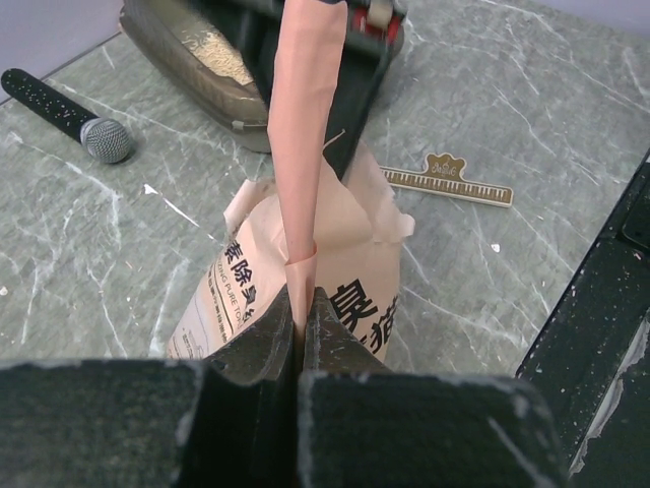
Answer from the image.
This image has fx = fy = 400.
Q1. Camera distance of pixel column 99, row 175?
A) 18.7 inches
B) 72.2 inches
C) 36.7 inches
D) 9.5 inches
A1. A

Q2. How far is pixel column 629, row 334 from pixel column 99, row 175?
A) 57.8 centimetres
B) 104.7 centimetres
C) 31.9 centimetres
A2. A

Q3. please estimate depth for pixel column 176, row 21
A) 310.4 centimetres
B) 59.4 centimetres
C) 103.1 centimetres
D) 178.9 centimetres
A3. B

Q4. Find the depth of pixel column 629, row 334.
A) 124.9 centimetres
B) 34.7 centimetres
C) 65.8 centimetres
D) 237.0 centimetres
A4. B

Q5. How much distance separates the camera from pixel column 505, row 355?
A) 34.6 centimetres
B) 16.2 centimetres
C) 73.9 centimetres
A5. A

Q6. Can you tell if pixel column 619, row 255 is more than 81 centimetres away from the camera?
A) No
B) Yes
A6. A

